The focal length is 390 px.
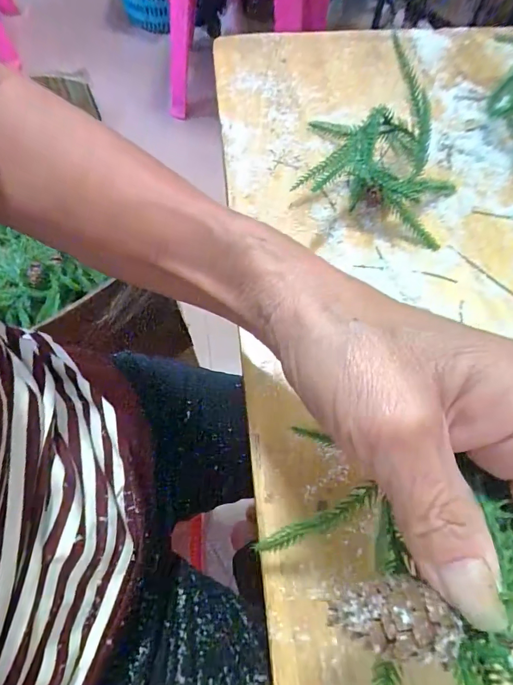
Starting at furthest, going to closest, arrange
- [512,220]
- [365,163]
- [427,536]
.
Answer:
[512,220] > [365,163] > [427,536]

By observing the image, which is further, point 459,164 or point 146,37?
point 146,37

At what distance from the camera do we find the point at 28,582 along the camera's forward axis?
8.93 inches

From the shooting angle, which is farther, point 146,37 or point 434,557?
point 146,37

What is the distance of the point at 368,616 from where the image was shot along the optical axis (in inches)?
4.52

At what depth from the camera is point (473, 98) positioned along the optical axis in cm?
36.4

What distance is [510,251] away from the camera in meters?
0.29

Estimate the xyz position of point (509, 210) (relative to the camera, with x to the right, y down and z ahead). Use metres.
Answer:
(0.198, -0.103, 0.309)

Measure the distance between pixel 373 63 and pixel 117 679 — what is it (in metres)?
0.57

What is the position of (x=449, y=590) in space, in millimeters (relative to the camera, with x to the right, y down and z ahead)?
(54, 69, 110)

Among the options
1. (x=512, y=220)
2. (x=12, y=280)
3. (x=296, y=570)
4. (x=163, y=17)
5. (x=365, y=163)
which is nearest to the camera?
(x=296, y=570)

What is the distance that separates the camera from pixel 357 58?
388 millimetres

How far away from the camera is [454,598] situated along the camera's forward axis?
4.30 inches

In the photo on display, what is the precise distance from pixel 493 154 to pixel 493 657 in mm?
357

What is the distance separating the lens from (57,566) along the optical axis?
0.784 feet

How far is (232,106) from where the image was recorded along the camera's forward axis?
0.36 meters

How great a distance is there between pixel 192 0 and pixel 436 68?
1.49 meters

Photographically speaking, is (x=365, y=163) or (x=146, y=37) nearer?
(x=365, y=163)

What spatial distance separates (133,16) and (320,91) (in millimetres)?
1959

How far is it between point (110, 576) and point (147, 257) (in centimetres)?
22.3

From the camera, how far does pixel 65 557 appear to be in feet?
0.79

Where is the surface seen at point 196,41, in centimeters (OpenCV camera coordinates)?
(-26.7, -133.1, 174.5)

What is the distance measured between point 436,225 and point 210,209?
20.7 cm
